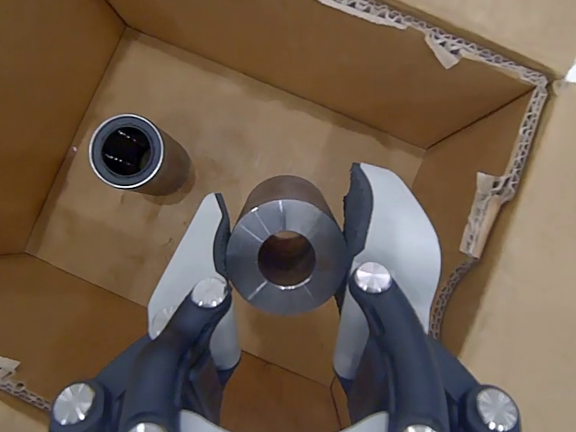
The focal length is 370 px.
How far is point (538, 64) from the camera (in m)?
0.16
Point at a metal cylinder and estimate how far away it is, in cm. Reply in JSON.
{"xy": [131, 153], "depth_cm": 27.5}
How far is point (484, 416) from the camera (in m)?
0.07
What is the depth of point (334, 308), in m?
0.31
